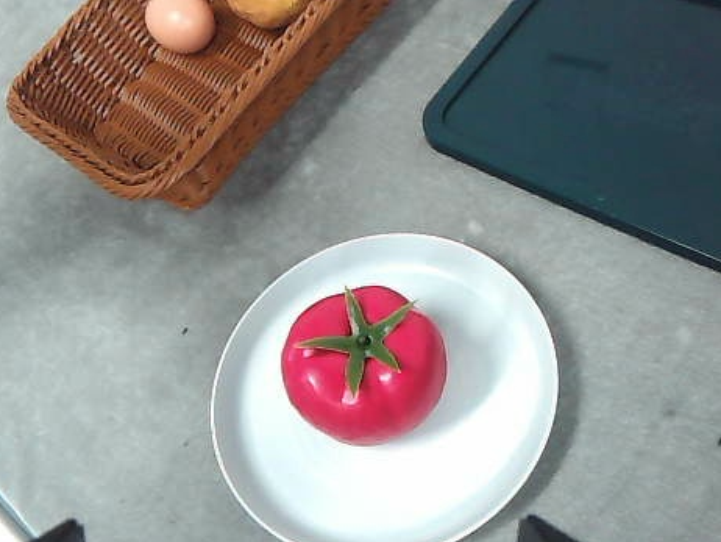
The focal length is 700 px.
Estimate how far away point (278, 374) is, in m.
0.41
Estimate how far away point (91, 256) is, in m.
0.51
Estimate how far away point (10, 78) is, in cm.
63.0
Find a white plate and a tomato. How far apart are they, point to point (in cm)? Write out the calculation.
White plate: at (398, 499), depth ≈ 35.6 cm
Tomato: at (362, 356), depth ≈ 32.4 cm
Gap in the image plane ≈ 7.4 cm
Depth gap = 35.6 − 32.4 = 3.2 cm
Straight-line distance = √(gap in the image plane² + depth gap²) = √(7.4² + 3.2²) = 8.1 cm
